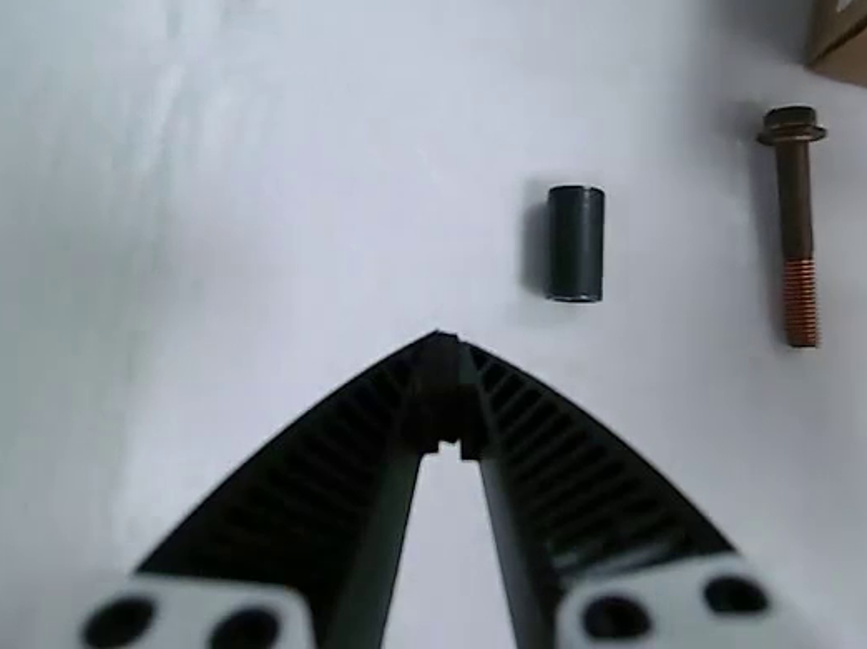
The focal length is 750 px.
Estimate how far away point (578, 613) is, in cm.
7.4
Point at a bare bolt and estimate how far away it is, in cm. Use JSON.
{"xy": [794, 226], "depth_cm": 23.8}
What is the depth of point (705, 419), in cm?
23.5
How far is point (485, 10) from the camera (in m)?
0.26
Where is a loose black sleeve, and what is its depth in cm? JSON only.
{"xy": [573, 243], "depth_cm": 22.9}
